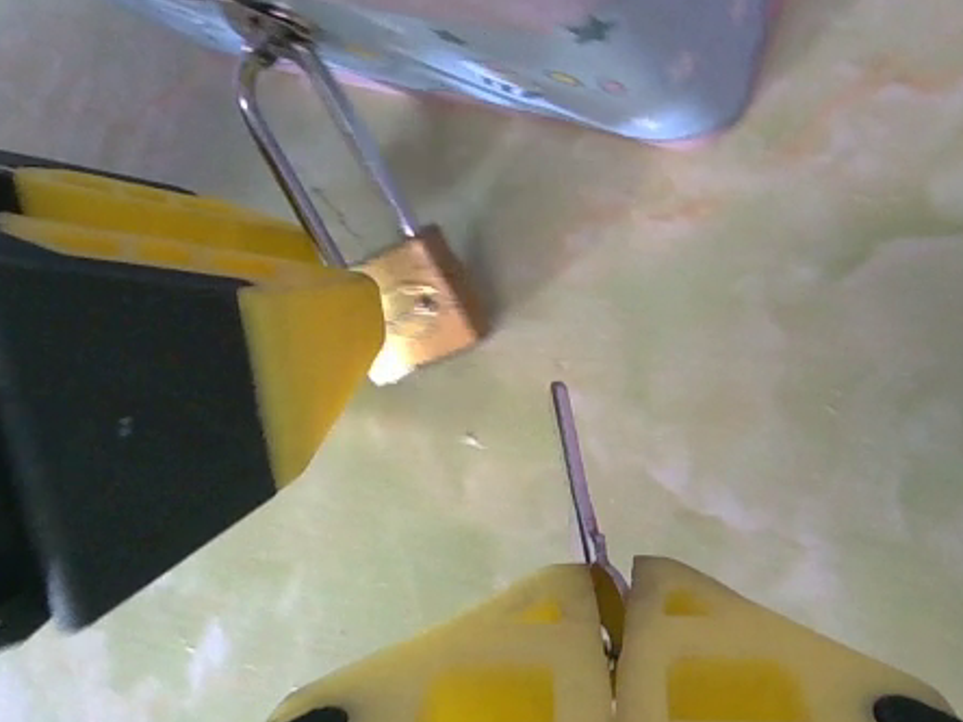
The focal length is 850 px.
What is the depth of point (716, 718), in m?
0.07
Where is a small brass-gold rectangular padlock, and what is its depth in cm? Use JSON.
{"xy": [437, 319], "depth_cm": 17.5}
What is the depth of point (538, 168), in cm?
18.3
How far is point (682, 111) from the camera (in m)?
0.15
